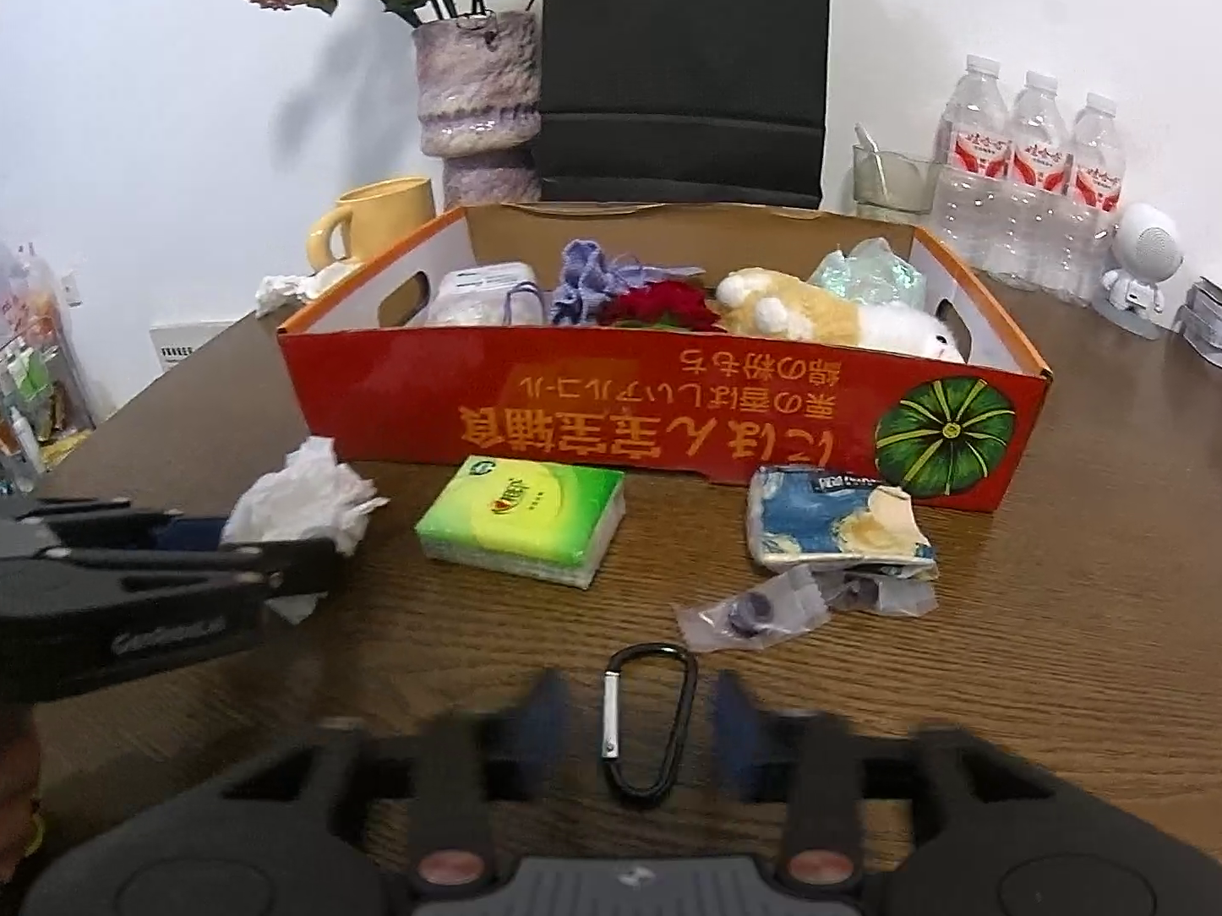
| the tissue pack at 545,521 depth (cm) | 21.9 |
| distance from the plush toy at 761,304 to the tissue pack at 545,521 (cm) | 15.0 |
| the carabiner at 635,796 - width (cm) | 2.5 |
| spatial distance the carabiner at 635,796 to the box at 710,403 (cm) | 14.6 |
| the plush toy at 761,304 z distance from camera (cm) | 27.9 |
